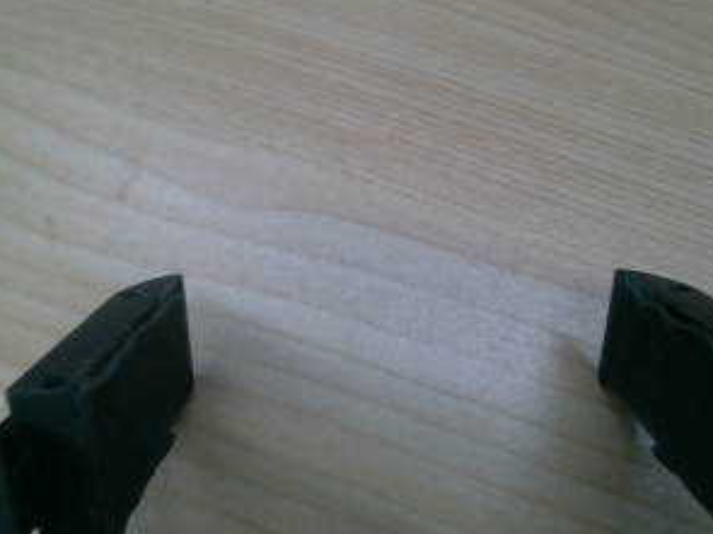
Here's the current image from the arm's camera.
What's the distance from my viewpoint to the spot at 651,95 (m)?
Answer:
Roughly 0.140 metres.
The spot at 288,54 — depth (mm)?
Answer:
I'd say 147 millimetres.
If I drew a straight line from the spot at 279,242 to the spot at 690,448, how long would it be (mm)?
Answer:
It comes to 84 millimetres.
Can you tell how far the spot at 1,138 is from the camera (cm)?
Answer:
The camera is 13.3 centimetres from the spot at 1,138.
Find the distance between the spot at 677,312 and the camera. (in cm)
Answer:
The depth is 7.4 centimetres.
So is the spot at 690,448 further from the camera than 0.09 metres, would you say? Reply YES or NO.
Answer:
NO
